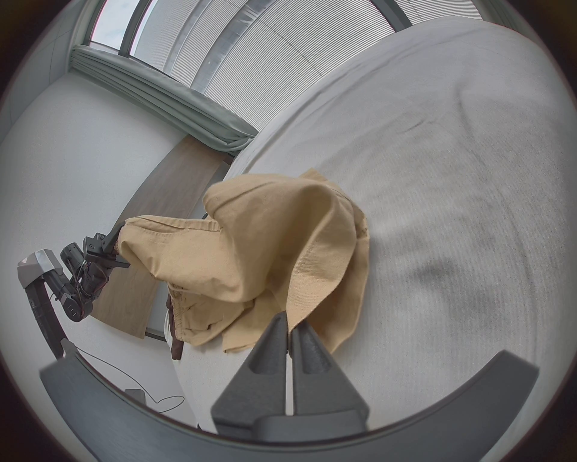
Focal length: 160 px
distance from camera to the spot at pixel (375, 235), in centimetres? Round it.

Around 11 centimetres

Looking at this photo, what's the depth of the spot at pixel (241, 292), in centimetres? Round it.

Around 14 centimetres

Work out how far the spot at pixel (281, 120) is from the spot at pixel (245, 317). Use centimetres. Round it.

Around 82 centimetres

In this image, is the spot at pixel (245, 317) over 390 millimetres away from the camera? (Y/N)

N

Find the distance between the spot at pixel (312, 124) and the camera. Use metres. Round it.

Around 0.32 metres

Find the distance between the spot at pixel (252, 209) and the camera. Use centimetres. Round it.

Around 9 centimetres

